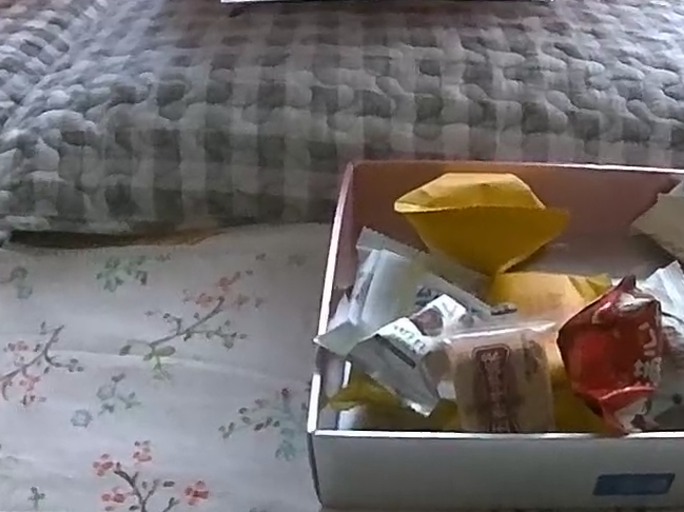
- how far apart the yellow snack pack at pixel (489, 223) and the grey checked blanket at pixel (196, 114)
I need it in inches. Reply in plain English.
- My estimate is 8 inches.
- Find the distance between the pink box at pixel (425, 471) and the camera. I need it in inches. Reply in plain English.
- Depth: 12 inches.
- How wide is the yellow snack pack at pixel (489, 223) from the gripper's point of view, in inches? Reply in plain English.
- Probably around 2 inches.
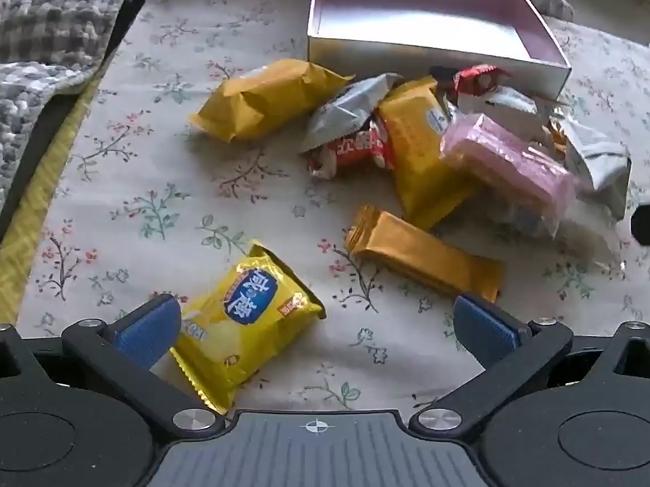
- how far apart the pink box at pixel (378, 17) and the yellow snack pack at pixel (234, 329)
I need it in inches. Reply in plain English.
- My estimate is 15 inches.
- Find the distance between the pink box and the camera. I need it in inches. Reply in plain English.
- Depth: 17 inches.
